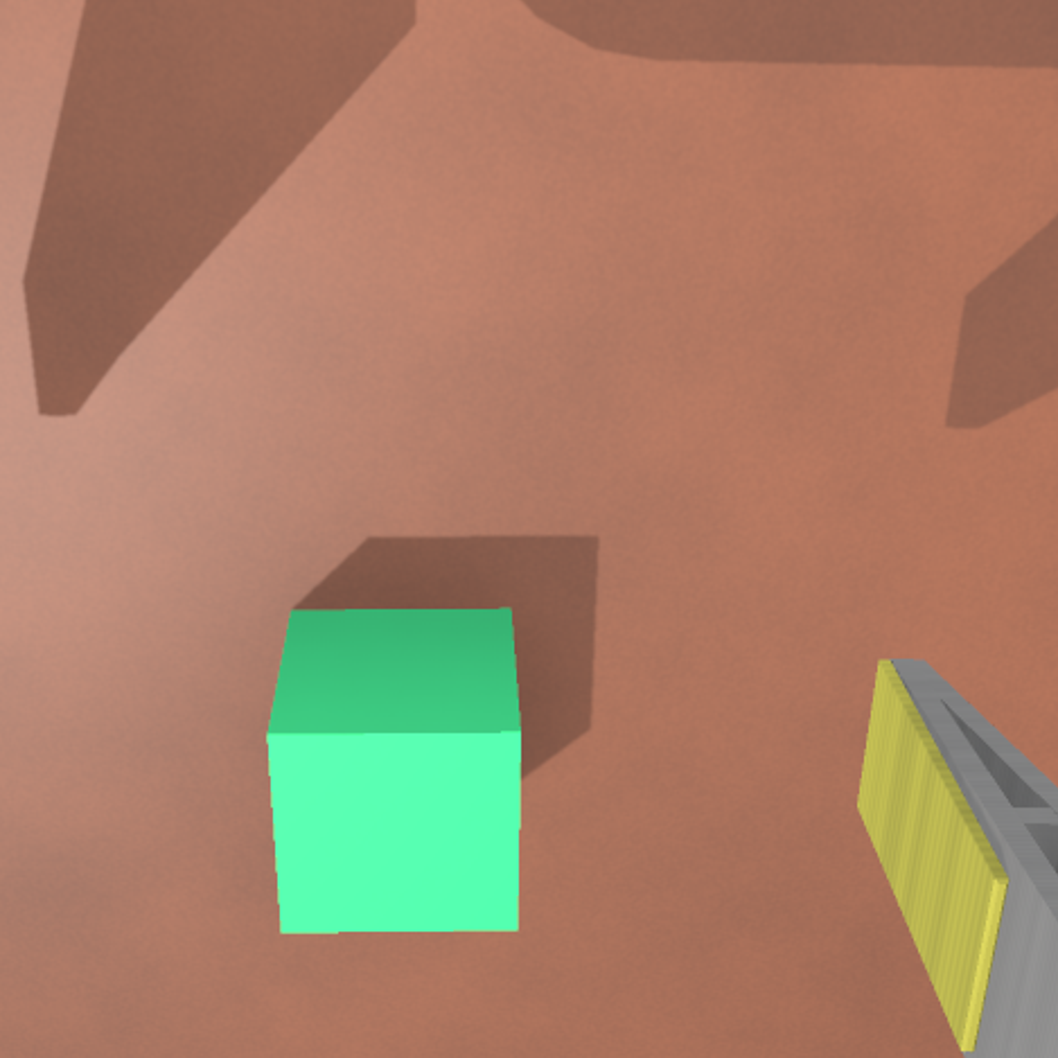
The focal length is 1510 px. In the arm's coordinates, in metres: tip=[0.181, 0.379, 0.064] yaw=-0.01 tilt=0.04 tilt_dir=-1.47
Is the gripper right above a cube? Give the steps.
Cube: pixel (398, 772)
Going straight down, the gripper lands at: (361, 502)
Offset right in the image ≈ 0.005 m
Offset up in the image ≈ -0.021 m
Image right, in the arm's axes = (cos(yaw), sin(yaw)) = (cos(-0.01), sin(-0.01)) = (1.000, -0.010)
Image up, in the arm's axes = (-sin(yaw), cos(yaw)) = (0.010, 1.000)
Move = offset right × image right + offset up × image up = 0.005 × (1.000, -0.010) + (-0.021) × (0.010, 1.000) = (0.005, -0.021) m
New position = tip + move = (0.181, 0.379) + (0.005, -0.021) = (0.186, 0.358) m
Distance to move = √(0.005² + (-0.021)²) = 0.022 m
Lined up (within 0.02 m)? 0.022 ≥ 0.02, so no
